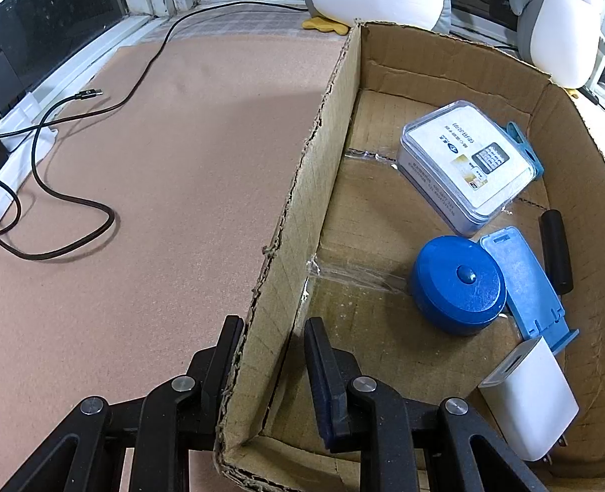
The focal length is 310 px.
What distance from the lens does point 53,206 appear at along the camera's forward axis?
179mm

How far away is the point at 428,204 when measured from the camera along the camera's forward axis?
0.548 feet

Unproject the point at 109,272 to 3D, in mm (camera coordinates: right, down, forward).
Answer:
(-111, 16, 152)

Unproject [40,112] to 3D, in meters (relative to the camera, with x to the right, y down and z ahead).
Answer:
(-0.283, -0.149, 0.220)

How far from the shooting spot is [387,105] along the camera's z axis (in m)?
0.209

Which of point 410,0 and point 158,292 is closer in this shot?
point 158,292

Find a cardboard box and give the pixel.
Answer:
[593,184]

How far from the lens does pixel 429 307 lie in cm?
12.1

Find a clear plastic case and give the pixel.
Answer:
(468, 164)

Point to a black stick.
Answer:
(555, 253)

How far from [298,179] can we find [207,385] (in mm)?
69

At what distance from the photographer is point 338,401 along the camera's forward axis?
7.4 cm

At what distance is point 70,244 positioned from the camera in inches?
6.38

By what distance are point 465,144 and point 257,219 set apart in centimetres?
12.8

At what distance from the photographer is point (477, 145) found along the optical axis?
15.2cm

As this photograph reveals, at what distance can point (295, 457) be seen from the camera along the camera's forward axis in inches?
3.77

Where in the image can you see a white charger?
[528, 403]

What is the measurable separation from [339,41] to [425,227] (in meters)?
0.253

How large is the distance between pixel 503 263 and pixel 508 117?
142 mm

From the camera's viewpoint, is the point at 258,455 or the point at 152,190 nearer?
the point at 258,455

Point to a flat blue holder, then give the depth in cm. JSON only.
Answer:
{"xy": [523, 283], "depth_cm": 13.4}

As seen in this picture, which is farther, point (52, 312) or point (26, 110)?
point (26, 110)

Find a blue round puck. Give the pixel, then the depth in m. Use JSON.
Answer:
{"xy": [458, 283], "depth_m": 0.124}
